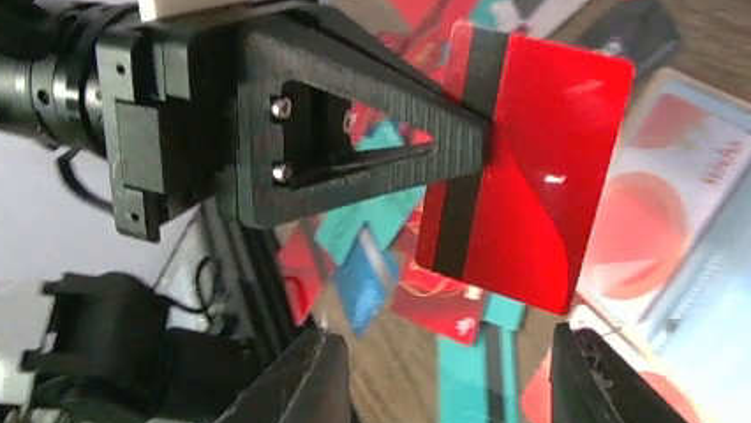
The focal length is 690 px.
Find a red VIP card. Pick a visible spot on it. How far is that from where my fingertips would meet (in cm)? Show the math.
Where the fingertips would meet: pixel (448, 369), depth ≈ 9.5 cm
Red VIP card: pixel (505, 228), depth ≈ 21.4 cm
Forward = object depth - fingertip depth = 21.4 - 9.5 = 11.9 cm
Right of the fingertips ≈ 2.0 cm
Down from the fingertips ≈ -0.1 cm
Total distance = √(forward² + right² + down²) = √(11.9² + 2.0² + (-0.1)²) = 12.1 cm
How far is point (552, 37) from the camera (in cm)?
38.9
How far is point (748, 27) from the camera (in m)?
0.288
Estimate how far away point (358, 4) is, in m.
0.629
